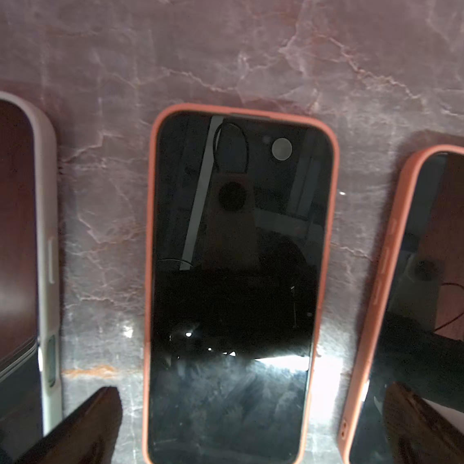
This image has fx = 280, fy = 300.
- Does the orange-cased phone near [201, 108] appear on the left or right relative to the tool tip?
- left
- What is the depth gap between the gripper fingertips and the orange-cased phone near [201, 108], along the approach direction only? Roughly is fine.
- approx. 6 cm
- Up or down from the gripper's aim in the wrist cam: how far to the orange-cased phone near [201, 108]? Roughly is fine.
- up 8 cm
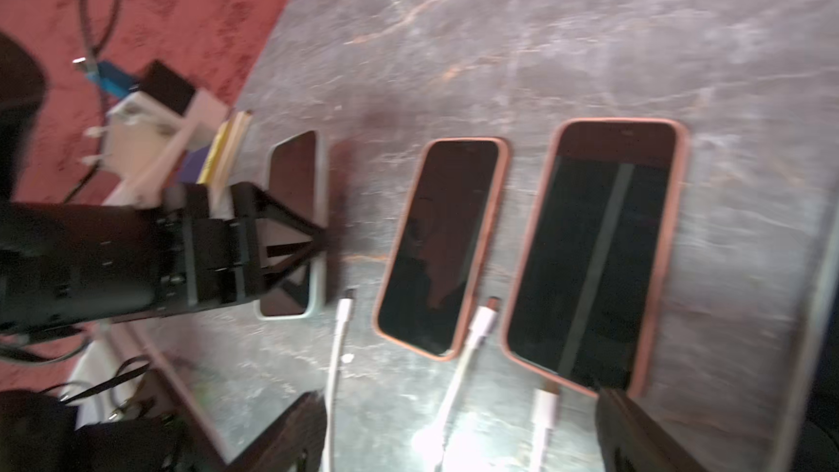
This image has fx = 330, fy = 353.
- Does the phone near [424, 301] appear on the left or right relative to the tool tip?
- left
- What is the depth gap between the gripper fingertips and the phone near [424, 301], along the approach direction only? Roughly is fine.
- approx. 12 cm
